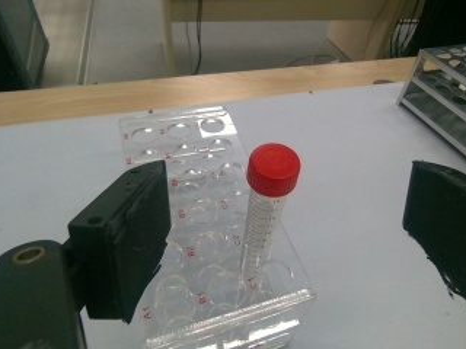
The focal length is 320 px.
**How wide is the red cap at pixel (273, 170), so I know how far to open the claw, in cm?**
2.0 cm.

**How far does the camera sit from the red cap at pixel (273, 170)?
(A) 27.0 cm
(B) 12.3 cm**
(B) 12.3 cm

